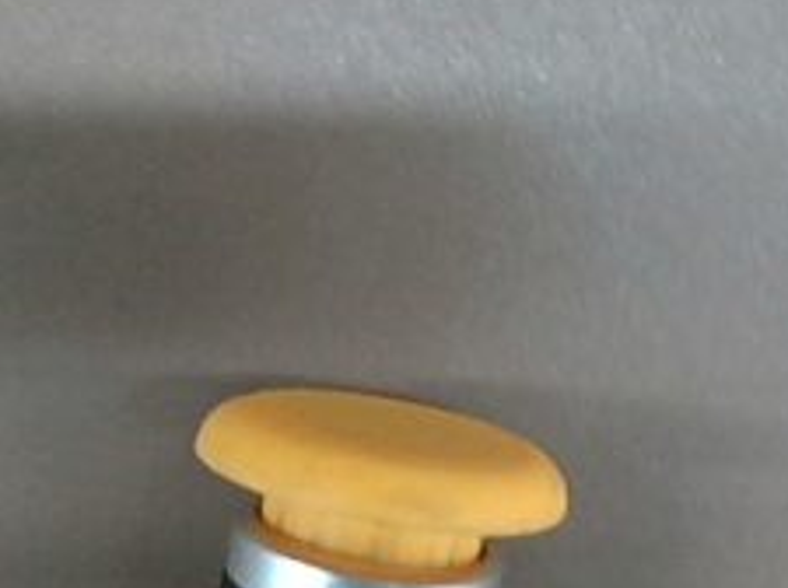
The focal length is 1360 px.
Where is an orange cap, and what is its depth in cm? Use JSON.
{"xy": [383, 470], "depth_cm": 13.6}
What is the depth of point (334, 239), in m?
0.171
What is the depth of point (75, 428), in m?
0.172
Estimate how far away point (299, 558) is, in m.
0.135
